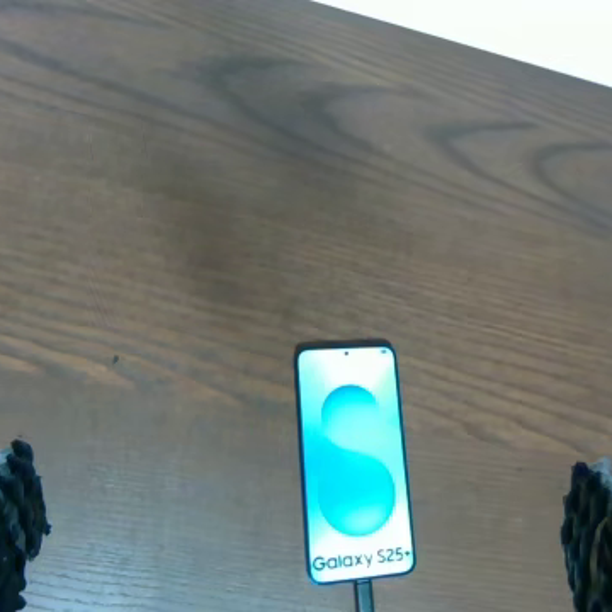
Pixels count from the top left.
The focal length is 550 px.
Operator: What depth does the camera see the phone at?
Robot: The phone sits about 381mm away.
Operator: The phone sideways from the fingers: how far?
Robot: 33mm right, approximately.
